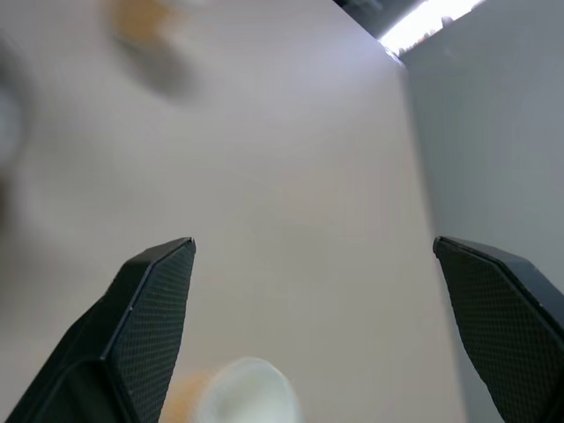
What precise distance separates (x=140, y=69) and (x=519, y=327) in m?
0.368

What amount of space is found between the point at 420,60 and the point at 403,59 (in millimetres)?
46

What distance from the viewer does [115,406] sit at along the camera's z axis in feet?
0.198

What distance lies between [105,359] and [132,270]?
0.021m

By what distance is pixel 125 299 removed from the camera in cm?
6.5

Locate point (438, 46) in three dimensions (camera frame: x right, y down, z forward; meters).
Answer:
(0.386, -0.400, 0.828)

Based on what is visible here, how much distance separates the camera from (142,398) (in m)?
0.066

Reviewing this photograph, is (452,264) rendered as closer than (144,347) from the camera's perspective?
No

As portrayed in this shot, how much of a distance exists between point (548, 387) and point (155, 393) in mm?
76

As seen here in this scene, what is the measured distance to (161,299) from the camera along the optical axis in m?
0.077

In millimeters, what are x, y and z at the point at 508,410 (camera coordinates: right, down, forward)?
(47, 41, 70)

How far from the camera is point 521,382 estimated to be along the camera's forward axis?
6.7 cm

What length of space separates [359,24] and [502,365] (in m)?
0.906

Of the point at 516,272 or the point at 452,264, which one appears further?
the point at 452,264

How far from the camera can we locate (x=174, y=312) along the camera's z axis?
0.087 m

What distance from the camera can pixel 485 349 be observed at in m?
0.079

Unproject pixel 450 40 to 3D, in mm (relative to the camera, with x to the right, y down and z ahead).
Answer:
(409, -408, 813)

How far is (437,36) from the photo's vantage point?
832 millimetres

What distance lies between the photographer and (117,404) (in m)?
0.060
